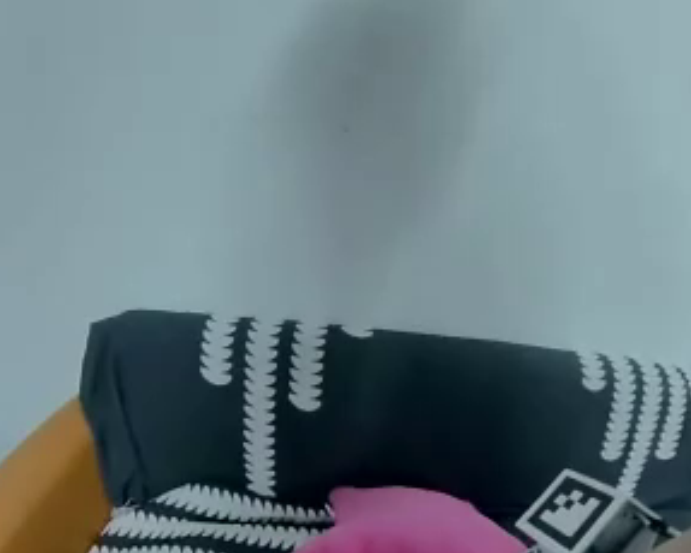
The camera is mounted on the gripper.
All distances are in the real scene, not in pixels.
Q: Next, the distance between the spot at pixel <680, 373> and the spot at pixel <169, 207>.
A: 93.0 centimeters
Q: I'd like to know which is nearer the camera: the spot at pixel <680, 373> or the spot at pixel <234, 549>.
A: the spot at pixel <234, 549>
Q: What's the camera depth reading for the spot at pixel <297, 85>?
A: 50.5 centimeters
Q: How far off is the spot at pixel <169, 207> from whoever took this picture?
A: 54.8 centimeters
Q: is the spot at pixel <480, 85> closer than 20 centimeters to the camera
A: no
Q: Tell me the distance from the viewpoint to the spot at pixel <530, 92>.
A: 48.0 centimeters
